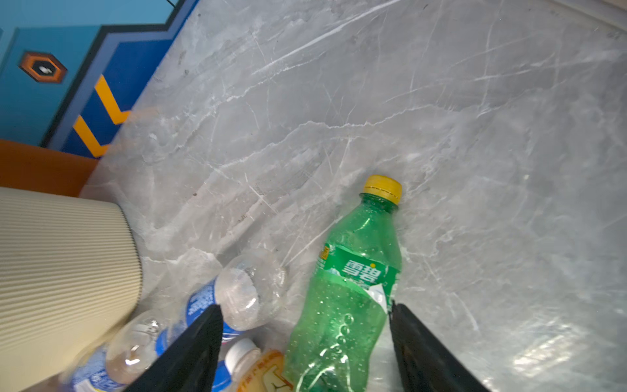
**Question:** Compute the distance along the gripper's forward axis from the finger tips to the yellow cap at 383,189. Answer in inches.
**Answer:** Around 3.8 in

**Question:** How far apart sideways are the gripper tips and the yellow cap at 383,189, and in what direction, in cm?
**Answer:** Right by 6.5 cm

